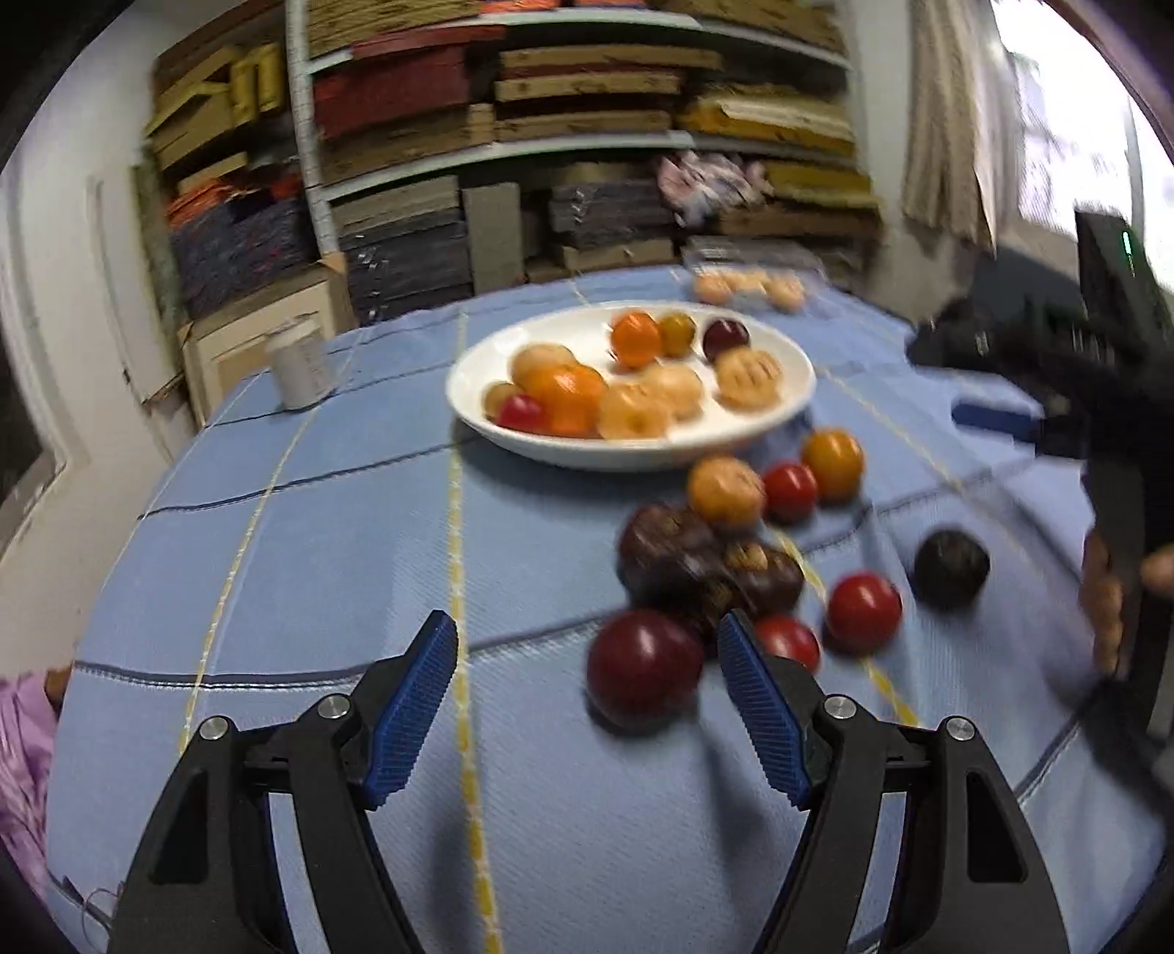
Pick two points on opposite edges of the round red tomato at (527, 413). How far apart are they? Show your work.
True size ≈ 2.5 cm
Edges: (501, 408), (546, 418)
Apparent size = √((546 - 501)² + (418 - 408)²) = 46 px
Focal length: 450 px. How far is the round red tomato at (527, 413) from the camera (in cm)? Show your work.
Depth = focal length · true size / apparent size = 450 · 2.5 / 46 = 24.5 cm
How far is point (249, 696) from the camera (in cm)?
15.3
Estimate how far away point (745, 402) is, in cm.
27.7
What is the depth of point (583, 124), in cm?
98.3
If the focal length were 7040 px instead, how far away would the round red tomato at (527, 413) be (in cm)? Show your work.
Depth = focal length · true size / apparent size = 7040 · 2.5 / 46 = 382.6 cm
